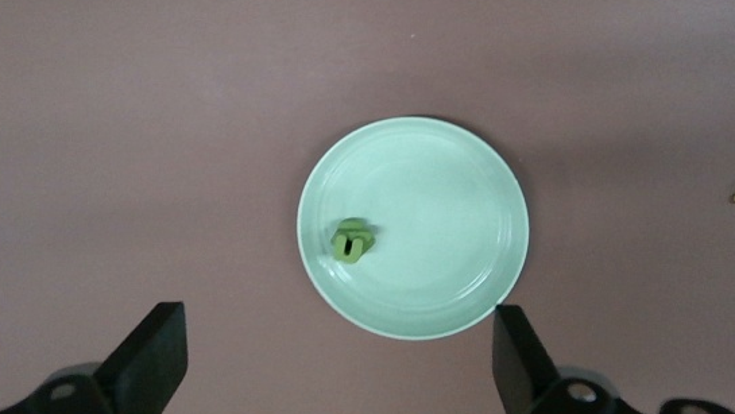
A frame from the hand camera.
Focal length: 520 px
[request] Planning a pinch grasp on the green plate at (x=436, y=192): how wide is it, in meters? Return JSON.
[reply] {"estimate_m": 0.198}
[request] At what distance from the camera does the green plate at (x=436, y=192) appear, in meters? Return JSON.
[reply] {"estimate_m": 0.467}
